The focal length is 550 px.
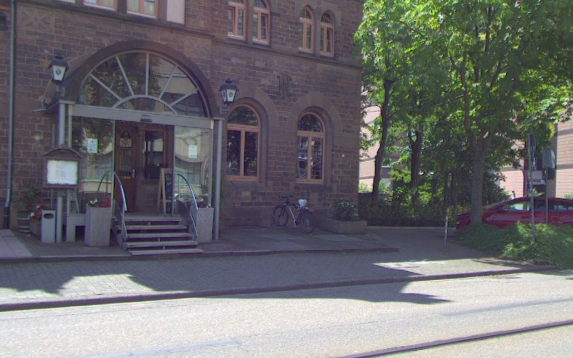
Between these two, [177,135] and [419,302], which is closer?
[419,302]

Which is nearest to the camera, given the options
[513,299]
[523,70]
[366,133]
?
[513,299]

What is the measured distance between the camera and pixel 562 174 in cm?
4667

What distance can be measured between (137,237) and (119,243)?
119 centimetres

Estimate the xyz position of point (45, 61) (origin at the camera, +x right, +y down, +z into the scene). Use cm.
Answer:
(-578, -270, 1295)

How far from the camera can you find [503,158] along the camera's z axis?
31990 millimetres

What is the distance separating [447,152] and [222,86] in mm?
21498

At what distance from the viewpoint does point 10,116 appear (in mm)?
12533

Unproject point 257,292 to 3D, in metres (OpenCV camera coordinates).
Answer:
(-0.47, 1.75, 8.69)

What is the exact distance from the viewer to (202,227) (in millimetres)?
12320

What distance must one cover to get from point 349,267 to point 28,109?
826cm

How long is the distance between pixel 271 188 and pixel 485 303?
997 centimetres

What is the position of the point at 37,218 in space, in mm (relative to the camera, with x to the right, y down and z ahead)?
(-5280, 799, 11314)

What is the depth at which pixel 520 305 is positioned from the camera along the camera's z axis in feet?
25.4

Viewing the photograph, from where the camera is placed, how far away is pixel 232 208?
16187mm

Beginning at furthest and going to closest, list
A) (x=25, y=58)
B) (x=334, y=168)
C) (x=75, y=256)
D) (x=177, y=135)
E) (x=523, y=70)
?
(x=334, y=168) > (x=523, y=70) > (x=177, y=135) > (x=25, y=58) > (x=75, y=256)

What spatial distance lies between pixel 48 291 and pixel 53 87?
7099 millimetres

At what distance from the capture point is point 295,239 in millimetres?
13503

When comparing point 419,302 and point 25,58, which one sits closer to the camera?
point 419,302

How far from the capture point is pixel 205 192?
13088 mm

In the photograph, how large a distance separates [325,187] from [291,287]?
30.5 ft

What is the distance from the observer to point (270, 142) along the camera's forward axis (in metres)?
16.9

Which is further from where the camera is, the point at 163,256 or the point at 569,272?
the point at 569,272
